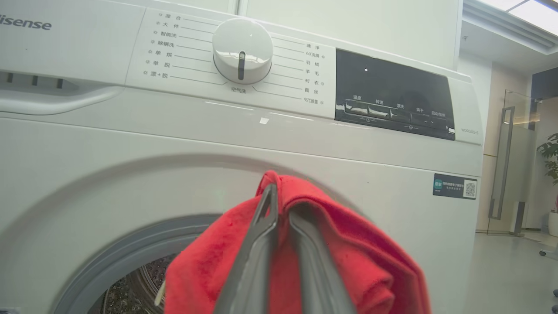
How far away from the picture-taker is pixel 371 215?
0.23m

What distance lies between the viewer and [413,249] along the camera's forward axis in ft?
0.81

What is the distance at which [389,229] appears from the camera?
0.24 m
